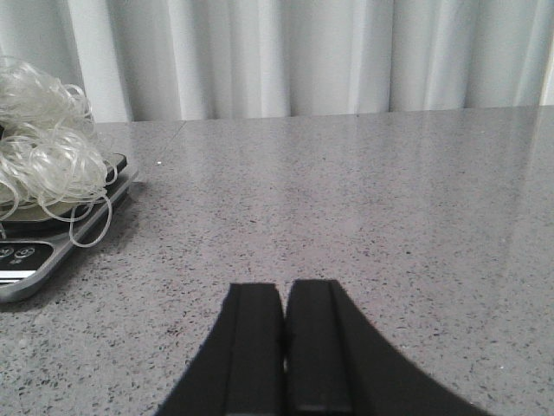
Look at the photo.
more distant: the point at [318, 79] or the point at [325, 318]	the point at [318, 79]
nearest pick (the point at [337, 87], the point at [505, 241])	the point at [505, 241]
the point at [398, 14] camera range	0.66 m
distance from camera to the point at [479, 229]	0.34 m
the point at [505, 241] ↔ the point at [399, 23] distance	0.46 m
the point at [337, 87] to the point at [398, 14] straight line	0.14 m
